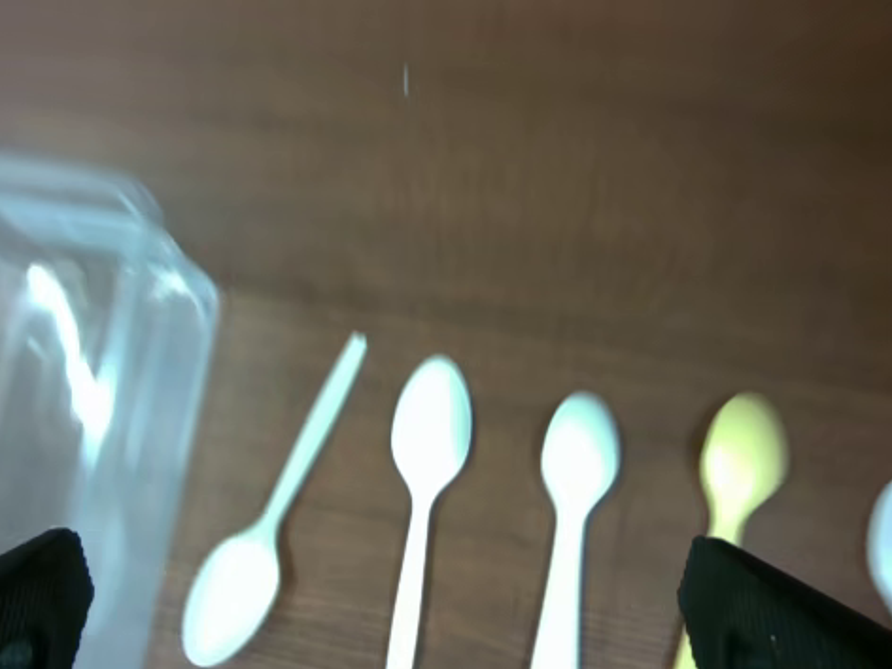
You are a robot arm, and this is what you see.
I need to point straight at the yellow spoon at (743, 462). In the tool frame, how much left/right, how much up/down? right by 16.1 cm, down by 9.3 cm
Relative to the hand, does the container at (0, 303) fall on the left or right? left
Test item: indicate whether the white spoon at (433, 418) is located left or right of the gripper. right
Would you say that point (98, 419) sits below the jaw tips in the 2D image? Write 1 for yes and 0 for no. 0
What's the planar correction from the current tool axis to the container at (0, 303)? left by 21.2 cm, down by 5.0 cm
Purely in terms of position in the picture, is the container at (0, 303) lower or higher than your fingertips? higher
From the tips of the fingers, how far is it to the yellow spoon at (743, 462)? 24.2 cm
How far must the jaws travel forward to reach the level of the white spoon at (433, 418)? 18.3 cm
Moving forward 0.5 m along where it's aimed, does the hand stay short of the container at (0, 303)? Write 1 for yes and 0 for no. 0
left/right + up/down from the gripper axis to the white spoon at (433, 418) right by 2.3 cm, down by 8.8 cm
